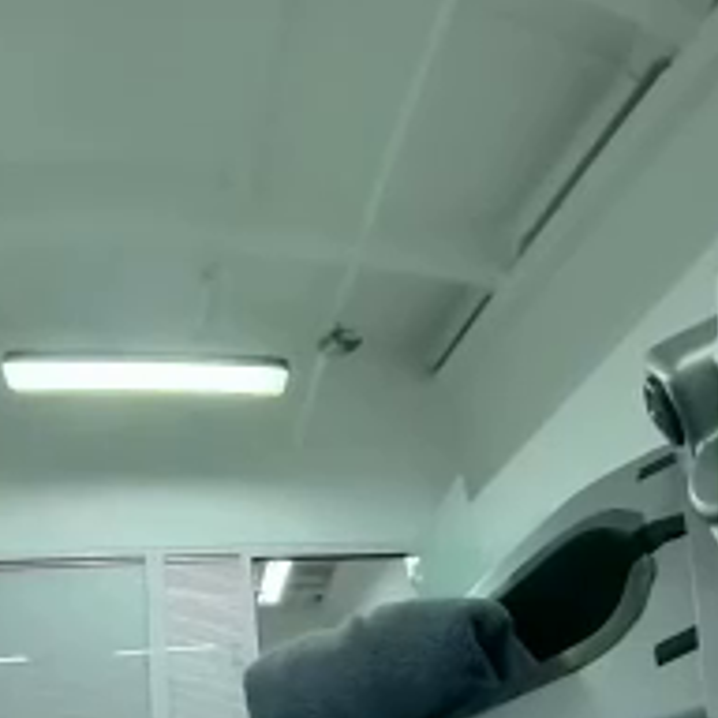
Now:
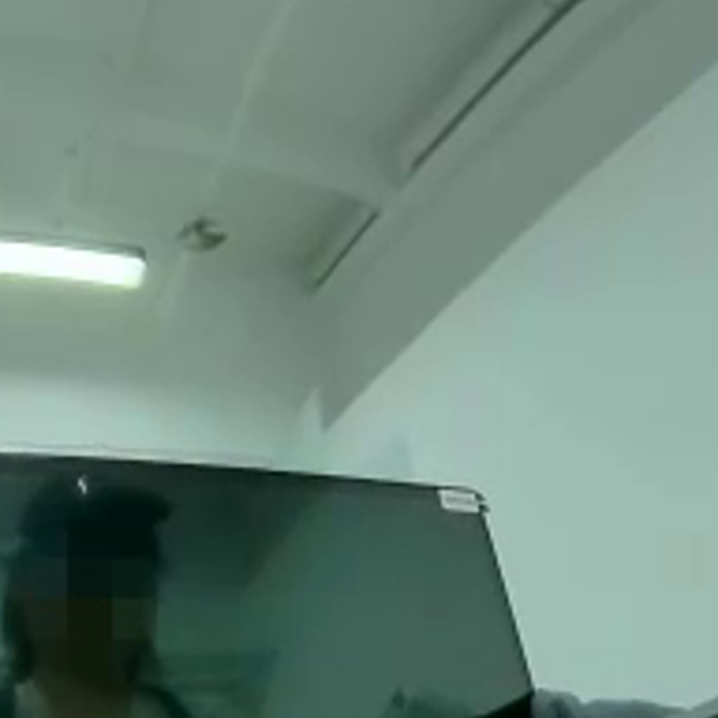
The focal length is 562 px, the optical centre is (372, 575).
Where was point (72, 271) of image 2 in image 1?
[220, 384]
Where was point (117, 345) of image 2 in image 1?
[267, 450]
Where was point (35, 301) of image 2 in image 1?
[181, 412]
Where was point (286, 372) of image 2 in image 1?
[421, 457]
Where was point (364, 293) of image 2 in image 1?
[489, 374]
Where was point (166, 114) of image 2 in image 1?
[289, 228]
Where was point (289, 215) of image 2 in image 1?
[408, 307]
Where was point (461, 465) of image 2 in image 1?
hidden
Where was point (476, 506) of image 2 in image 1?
out of view
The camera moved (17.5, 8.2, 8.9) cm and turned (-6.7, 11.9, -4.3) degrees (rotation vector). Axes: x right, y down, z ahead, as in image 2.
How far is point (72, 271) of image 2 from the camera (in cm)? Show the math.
In image 1: (220, 384)
Lens distortion: too large to triangulate
Estimated depth ≈ 190.4 cm
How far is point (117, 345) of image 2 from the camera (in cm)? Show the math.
In image 1: (267, 450)
Lens distortion: too large to triangulate
Estimated depth ≈ 268.4 cm
